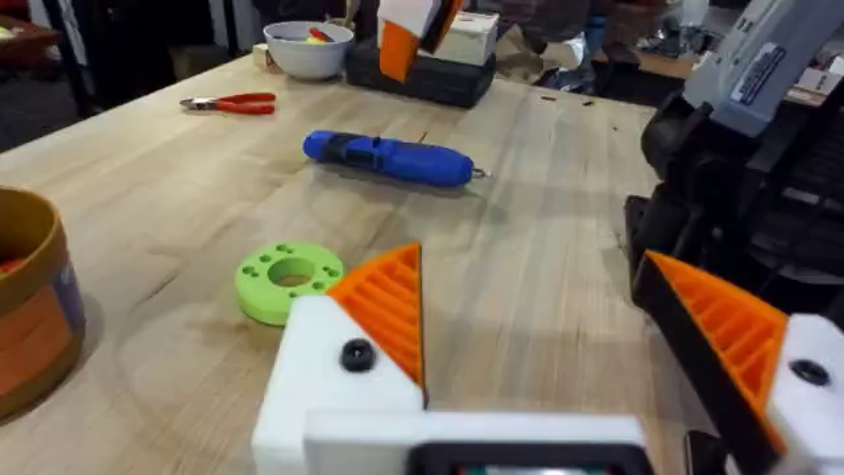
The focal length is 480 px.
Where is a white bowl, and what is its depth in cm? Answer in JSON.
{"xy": [306, 46], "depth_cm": 77.6}
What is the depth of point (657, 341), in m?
0.40
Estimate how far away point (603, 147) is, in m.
0.71
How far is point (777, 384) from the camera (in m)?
0.14
